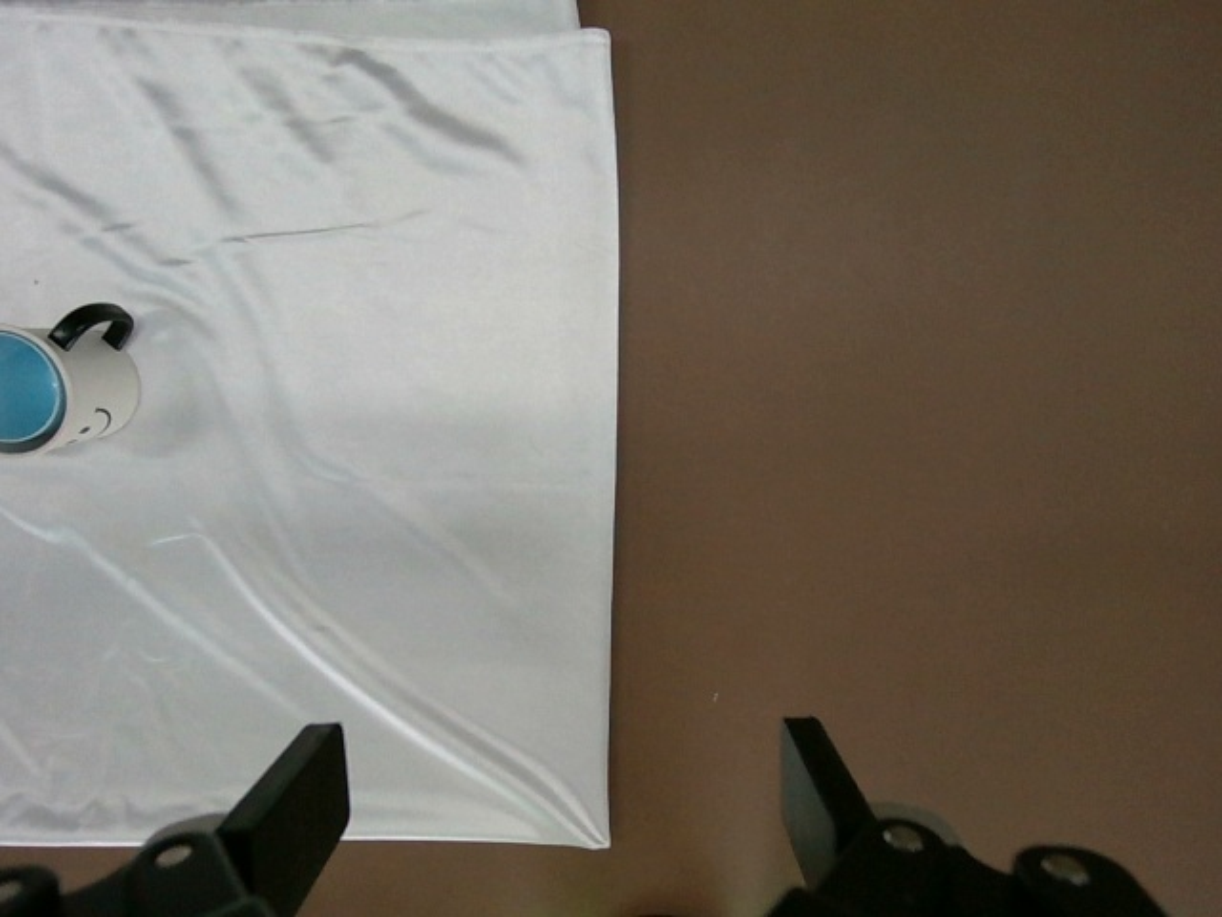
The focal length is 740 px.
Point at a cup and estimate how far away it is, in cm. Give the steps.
Position in the image: (23, 386)
Edges: (60, 322), (72, 441)
Apparent span = √((72 - 60)² + (441 - 322)²) = 120 px
True span ≈ 8.5 cm
Distance = focal length · true span / apparent span = 740 · 8.5 / 120 = 52.4 cm
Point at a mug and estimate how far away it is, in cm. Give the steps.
Position in the image: (107, 398)
Edges: (59, 323), (73, 441)
Apparent span = √((73 - 59)² + (441 - 323)²) = 119 px
True span ≈ 8.4 cm
Distance = focal length · true span / apparent span = 740 · 8.4 / 119 = 52.2 cm
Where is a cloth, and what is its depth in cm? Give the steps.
Position in the image: (382, 289)
Edges: (63, 428), (614, 431)
Apparent span = √((614 - 63)² + (431 - 428)²) = 551 px
True span ≈ 40.1 cm
Distance = focal length · true span / apparent span = 740 · 40.1 / 551 = 53.9 cm
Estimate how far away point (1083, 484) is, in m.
0.605
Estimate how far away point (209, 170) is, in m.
0.563
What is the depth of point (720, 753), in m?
0.657
